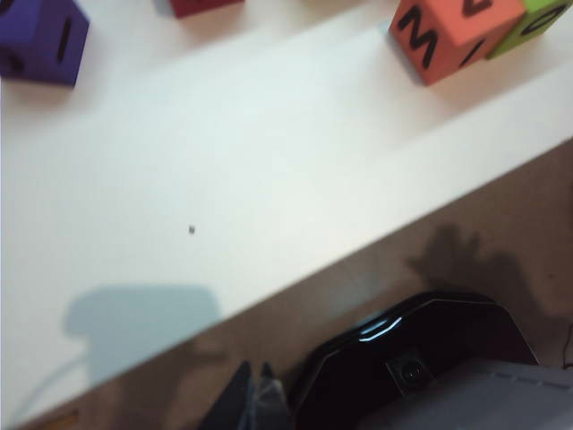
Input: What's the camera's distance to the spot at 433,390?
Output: Looks like 77.6 cm.
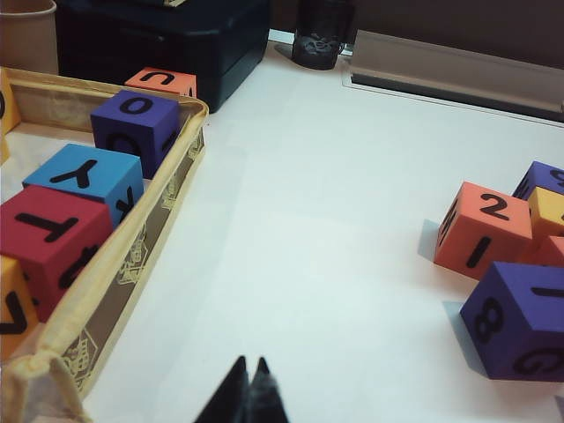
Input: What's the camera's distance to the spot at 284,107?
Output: Looks like 49.7 cm.
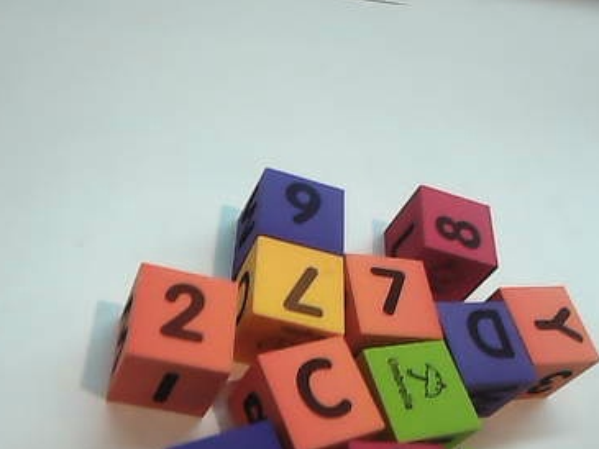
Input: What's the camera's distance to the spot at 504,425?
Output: Looks like 44.5 cm.
